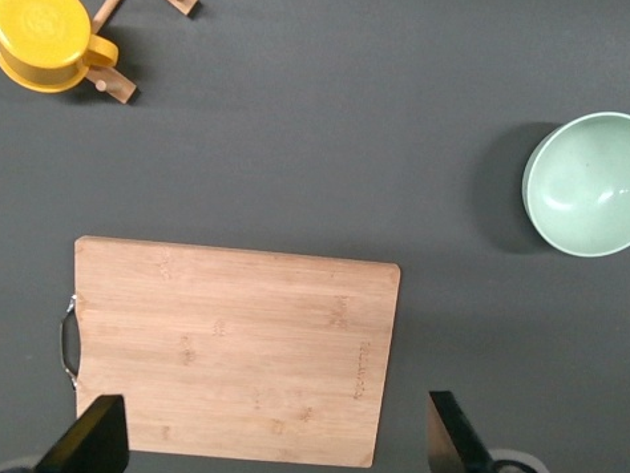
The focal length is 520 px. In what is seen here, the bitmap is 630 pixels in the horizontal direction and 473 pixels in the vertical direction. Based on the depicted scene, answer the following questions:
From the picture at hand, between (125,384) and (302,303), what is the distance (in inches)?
8.38

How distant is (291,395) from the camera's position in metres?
0.56

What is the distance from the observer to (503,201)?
530 mm

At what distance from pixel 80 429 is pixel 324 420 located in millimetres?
474

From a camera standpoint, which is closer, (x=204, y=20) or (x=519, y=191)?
(x=204, y=20)

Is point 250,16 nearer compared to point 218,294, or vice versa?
point 250,16

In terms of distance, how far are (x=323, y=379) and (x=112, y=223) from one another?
27.6 cm

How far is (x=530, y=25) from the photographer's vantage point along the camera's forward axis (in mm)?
491

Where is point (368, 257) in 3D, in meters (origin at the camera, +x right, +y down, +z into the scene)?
(0.056, 0.022, 0.539)

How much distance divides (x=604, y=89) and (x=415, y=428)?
1.345 feet

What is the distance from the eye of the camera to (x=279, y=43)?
1.604 feet

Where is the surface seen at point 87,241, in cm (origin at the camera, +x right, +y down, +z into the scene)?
(-23.1, 0.5, 51.7)

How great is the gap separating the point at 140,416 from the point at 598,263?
20.57 inches

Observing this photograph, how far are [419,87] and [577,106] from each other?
160 millimetres

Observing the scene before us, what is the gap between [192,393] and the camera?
55.9 centimetres

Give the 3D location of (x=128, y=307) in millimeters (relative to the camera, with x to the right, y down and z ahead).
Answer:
(-194, 74, 534)

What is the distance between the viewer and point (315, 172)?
0.52 metres

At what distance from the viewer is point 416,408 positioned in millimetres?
580

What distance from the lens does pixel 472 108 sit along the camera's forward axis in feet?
1.67

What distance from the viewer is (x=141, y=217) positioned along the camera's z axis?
52.4 cm
